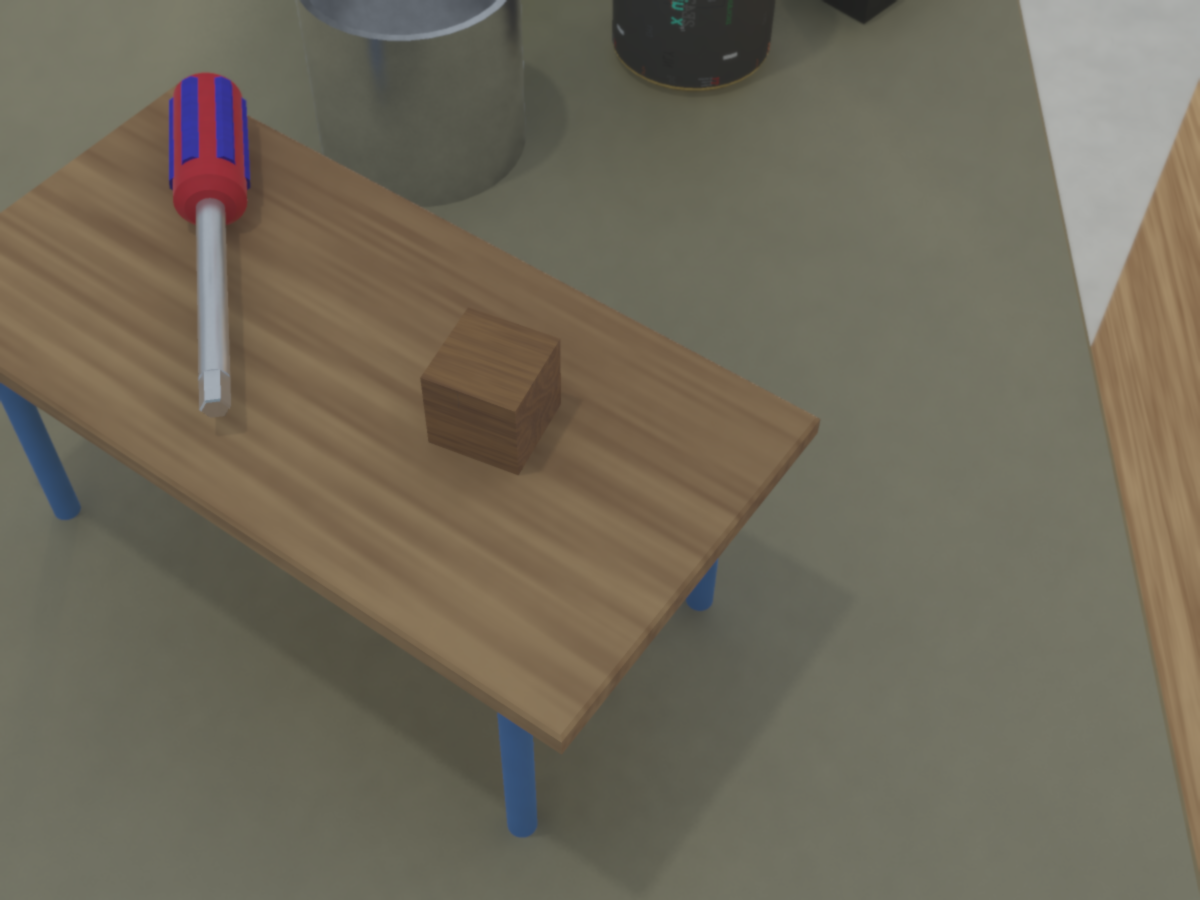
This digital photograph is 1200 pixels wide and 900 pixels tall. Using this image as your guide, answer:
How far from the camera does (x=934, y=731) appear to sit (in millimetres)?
447

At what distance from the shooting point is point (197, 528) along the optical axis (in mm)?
488

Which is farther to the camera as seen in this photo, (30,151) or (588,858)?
(30,151)

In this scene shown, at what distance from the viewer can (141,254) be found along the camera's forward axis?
1.404 feet

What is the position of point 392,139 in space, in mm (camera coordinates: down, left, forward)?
(-113, 75, 552)

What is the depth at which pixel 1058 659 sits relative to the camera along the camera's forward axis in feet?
1.52

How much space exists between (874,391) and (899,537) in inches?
2.39

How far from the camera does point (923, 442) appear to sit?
512 mm

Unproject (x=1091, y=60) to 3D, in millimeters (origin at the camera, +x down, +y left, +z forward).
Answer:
(-509, -643, 1992)

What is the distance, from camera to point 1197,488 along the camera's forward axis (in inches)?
52.40

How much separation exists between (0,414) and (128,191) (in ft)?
0.38

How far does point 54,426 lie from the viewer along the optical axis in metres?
0.51

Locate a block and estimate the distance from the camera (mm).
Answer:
[492, 390], 366 mm

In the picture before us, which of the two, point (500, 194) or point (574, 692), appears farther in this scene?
point (500, 194)

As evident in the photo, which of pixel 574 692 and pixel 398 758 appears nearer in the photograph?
pixel 574 692

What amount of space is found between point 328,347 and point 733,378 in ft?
0.36

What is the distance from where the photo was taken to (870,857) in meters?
0.42

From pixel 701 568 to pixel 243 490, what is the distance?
0.12m
